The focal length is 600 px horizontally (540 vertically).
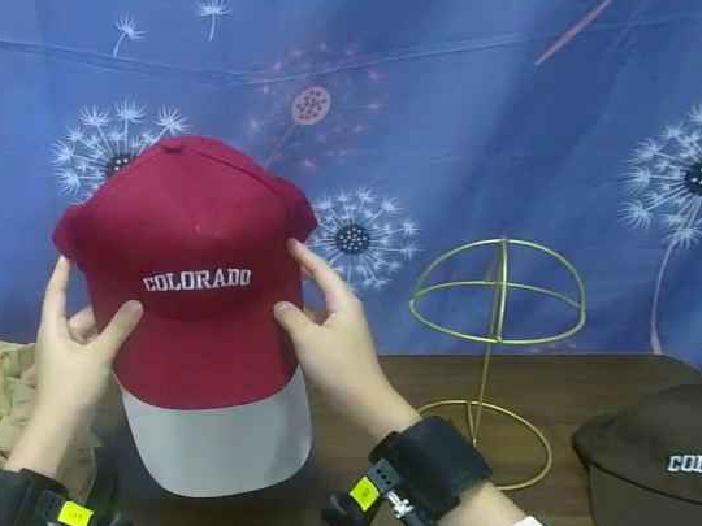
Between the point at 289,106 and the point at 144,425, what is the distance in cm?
38.2

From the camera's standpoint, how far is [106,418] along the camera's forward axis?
0.64 meters

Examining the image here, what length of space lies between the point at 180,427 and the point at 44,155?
1.217ft

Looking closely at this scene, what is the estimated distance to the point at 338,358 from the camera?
422 mm

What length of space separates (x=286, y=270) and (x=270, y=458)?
0.20 meters

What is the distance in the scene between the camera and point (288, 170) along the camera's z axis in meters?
0.69

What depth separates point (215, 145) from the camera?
43.9 cm

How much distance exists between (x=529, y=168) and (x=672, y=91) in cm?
15.0

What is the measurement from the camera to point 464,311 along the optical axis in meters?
0.83

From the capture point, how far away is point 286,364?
47.1 cm

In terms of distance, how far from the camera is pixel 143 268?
413 millimetres

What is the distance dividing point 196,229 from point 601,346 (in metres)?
0.67

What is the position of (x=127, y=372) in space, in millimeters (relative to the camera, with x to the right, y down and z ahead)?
(-172, 93, 440)

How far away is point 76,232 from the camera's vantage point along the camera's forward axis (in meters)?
0.42

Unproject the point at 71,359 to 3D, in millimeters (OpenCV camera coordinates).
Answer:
(-197, 75, 397)

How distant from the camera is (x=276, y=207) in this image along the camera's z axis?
443mm

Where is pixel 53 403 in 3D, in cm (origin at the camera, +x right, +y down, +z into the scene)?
(-20.4, 10.7, 37.9)

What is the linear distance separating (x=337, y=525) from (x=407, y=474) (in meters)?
0.07
